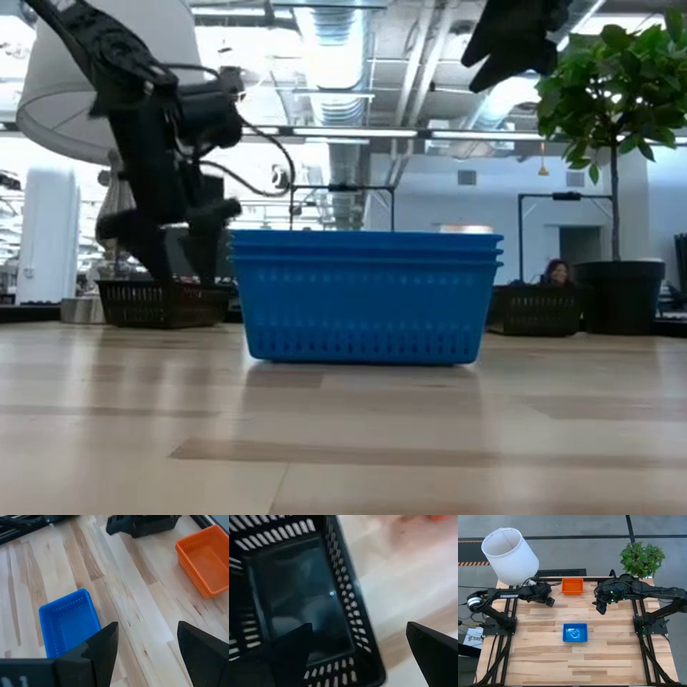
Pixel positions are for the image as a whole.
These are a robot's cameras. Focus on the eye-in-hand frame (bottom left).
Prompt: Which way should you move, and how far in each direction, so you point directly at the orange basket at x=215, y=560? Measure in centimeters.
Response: 21 centimetres to the right / 2 centimetres up

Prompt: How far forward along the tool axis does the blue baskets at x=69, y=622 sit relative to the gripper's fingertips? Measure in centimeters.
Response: ~25 centimetres

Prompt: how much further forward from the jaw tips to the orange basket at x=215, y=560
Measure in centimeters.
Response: ~32 centimetres

